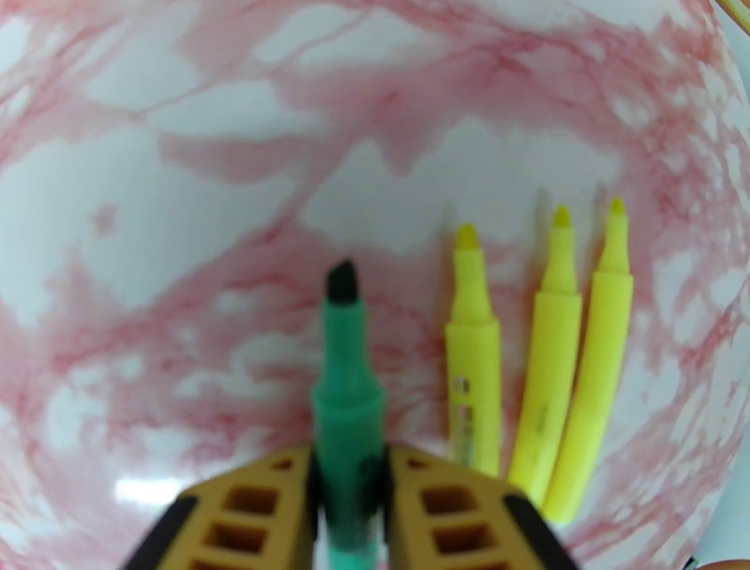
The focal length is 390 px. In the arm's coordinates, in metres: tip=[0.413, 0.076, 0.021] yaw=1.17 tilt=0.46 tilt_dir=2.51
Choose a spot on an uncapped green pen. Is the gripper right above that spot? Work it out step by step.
Uncapped green pen: pixel (345, 412)
Where the gripper would land: (362, 463)
Gap right in the picture ≈ -0.006 m
Gap up in the picture ≈ 0.021 m
Picture right, in the arm's axes = (cos(yaw), sin(yaw)) = (cos(1.17), sin(1.17)) = (0.390, 0.921)
Picture up, in the arm's axes = (-sin(yaw), cos(yaw)) = (-0.921, 0.390)
Move = gap right × picture right + gap up × picture up = -0.006 × (0.390, 0.921) + 0.021 × (-0.921, 0.390) = (-0.022, 0.003) m
Goal = tip + move = (0.413, 0.076) + (-0.022, 0.003) = (0.391, 0.079) m
Distance to move = √((-0.022)² + 0.003²) = 0.022 m
Lined up (within 0.02 m)? 0.022 ≥ 0.02, so no
